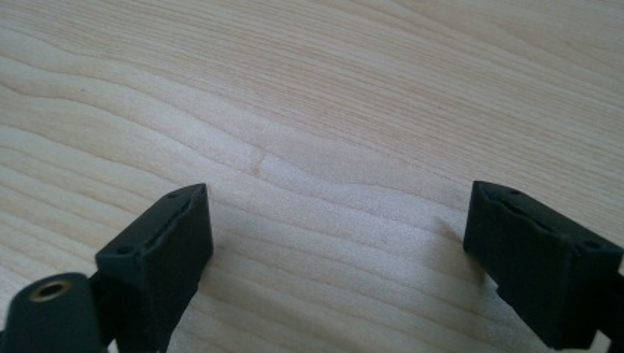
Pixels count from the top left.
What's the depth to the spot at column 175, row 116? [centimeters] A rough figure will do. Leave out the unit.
13
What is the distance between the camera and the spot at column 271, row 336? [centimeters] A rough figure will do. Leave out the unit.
9
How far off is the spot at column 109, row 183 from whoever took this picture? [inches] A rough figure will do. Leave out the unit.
4
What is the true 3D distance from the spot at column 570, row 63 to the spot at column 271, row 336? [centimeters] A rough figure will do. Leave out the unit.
17
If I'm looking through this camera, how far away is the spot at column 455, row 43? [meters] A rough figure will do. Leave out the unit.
0.15
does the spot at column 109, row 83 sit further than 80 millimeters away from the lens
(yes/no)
yes
